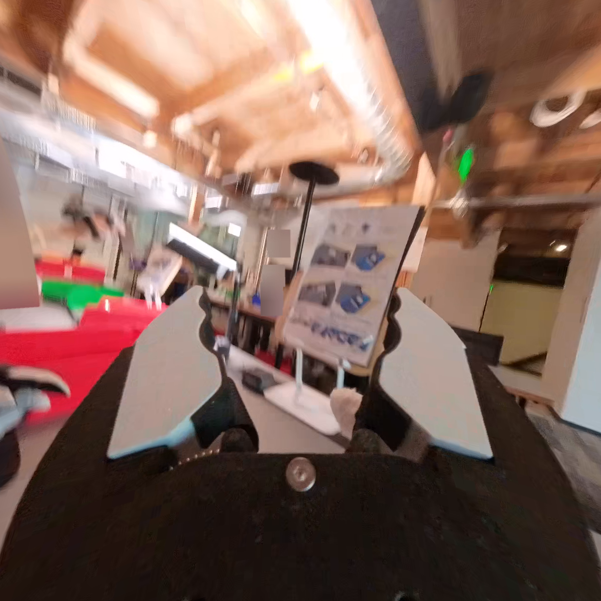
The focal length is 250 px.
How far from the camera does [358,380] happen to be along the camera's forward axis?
2.21 meters

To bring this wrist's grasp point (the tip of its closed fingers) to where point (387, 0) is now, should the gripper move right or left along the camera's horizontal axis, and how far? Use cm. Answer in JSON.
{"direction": "right", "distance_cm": 44.2}

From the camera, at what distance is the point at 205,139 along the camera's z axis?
486.1 centimetres

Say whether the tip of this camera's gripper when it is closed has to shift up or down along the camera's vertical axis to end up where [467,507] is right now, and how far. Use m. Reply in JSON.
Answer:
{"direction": "down", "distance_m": 0.046}

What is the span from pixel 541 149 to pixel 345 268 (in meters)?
4.19

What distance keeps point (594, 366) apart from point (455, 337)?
4889 millimetres

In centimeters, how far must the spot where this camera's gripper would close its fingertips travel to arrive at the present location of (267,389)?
66.2

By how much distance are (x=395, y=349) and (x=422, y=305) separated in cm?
3.4

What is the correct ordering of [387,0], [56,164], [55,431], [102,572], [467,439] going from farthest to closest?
1. [56,164]
2. [387,0]
3. [55,431]
4. [467,439]
5. [102,572]

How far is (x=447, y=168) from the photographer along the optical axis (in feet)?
10.04

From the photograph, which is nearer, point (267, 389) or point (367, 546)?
point (367, 546)

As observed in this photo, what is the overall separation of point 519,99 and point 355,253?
3.03 m

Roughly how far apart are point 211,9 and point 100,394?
3757 mm

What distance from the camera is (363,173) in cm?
348.3

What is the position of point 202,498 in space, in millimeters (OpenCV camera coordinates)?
(-18, 36, 46)

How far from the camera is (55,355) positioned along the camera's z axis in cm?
58.2

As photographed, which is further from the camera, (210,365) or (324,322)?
(324,322)

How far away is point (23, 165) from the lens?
4700 millimetres

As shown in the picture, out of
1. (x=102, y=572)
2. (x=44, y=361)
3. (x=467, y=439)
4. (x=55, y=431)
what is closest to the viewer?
(x=102, y=572)

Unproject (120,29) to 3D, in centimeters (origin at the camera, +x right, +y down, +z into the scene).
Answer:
(-203.5, -306.7, 285.8)

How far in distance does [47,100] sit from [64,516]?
5246 mm

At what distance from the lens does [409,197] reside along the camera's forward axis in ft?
15.58

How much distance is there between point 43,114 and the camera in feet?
11.01

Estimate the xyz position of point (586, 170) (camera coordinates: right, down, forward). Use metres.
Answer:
(3.999, -1.822, 3.523)

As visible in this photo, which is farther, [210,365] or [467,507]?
[210,365]

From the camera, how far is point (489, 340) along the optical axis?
2.07 meters

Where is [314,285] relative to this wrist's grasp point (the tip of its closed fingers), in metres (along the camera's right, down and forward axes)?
(0.042, -0.036, 0.594)
